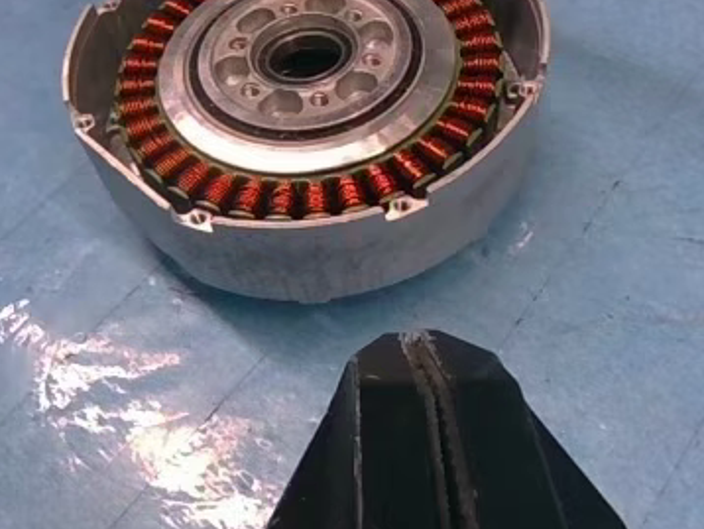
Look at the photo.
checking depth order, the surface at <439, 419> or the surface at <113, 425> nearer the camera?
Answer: The surface at <439, 419>
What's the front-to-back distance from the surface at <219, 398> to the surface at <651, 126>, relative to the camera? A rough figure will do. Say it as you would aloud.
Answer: Three centimetres
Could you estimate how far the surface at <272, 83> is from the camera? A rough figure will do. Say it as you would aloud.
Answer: Sixteen centimetres
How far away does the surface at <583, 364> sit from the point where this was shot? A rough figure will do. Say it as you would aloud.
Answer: Fifteen centimetres
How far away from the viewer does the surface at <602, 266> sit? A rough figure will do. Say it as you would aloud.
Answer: Seventeen centimetres
